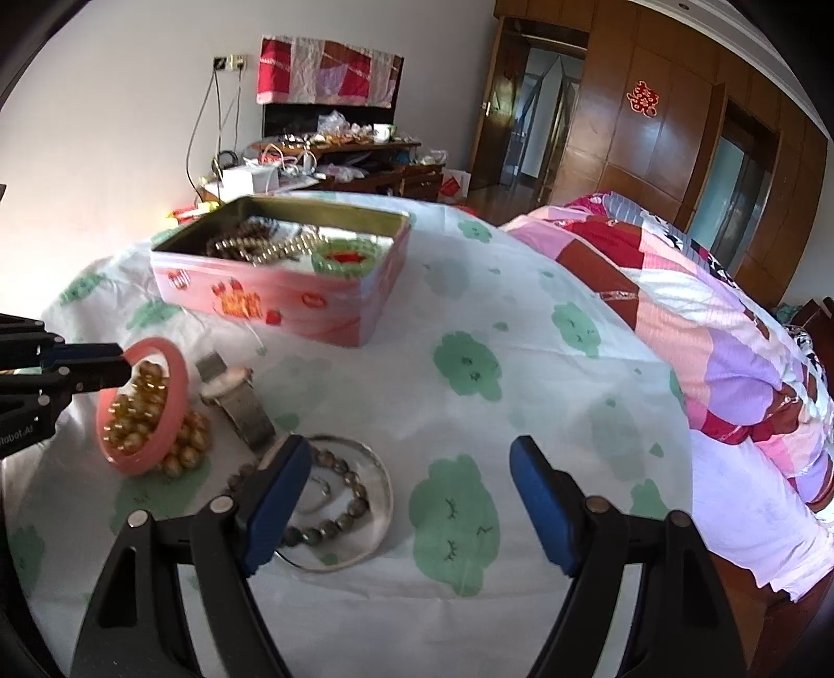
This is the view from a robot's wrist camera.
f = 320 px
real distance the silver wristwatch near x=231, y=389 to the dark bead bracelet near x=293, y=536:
7 centimetres
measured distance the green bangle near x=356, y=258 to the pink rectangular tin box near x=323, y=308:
10 centimetres
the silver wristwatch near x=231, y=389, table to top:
3 centimetres
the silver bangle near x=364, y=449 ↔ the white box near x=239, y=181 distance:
121 centimetres
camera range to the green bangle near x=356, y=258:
27 centimetres
